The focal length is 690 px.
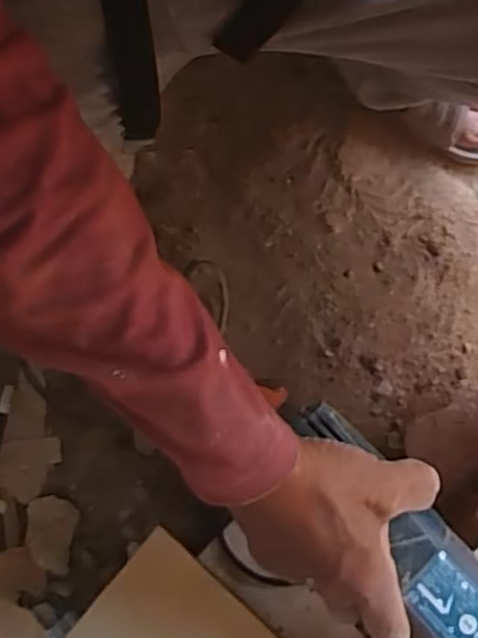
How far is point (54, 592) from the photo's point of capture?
22.14 inches

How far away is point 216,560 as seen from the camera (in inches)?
21.66

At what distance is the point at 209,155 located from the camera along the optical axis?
62.6 cm

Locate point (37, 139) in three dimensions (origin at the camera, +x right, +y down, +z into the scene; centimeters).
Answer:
(-8.9, -7.9, 29.6)

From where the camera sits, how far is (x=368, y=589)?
38.3cm

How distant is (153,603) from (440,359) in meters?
0.30

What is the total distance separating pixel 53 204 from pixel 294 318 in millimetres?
336

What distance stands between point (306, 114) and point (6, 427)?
0.38 m

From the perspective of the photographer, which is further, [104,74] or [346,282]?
[346,282]

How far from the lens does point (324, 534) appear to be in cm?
36.7

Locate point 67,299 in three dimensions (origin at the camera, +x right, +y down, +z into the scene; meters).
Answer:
(-0.077, -0.009, 0.310)

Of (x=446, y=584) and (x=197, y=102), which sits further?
(x=197, y=102)

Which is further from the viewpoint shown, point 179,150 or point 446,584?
point 179,150

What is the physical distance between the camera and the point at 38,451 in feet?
1.91

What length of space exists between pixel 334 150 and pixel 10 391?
35.1 centimetres

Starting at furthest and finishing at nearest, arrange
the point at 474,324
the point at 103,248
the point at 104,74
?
1. the point at 474,324
2. the point at 104,74
3. the point at 103,248

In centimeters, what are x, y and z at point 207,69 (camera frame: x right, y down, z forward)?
(-3.0, -23.8, 64.2)

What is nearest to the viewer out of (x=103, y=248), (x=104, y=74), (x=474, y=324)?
(x=103, y=248)

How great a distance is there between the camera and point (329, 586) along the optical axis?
0.39m

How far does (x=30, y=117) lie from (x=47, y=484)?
1.206 ft

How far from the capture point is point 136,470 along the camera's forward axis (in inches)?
23.26

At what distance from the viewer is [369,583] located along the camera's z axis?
0.38 m

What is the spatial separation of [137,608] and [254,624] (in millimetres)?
86
